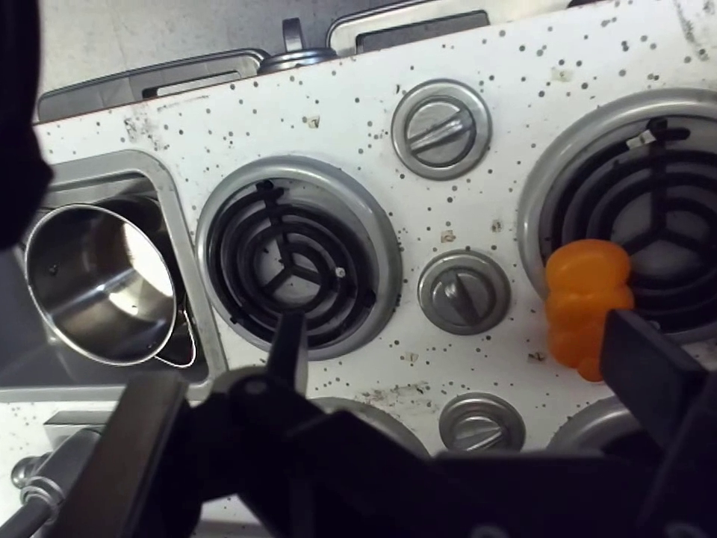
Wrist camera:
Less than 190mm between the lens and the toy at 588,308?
nope
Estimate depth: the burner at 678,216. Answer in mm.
roughly 286mm
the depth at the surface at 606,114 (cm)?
roughly 28.2cm
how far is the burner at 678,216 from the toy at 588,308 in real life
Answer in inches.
roughly 2.8in
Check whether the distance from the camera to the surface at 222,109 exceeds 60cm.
nope
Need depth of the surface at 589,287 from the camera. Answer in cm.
roughly 27.9cm
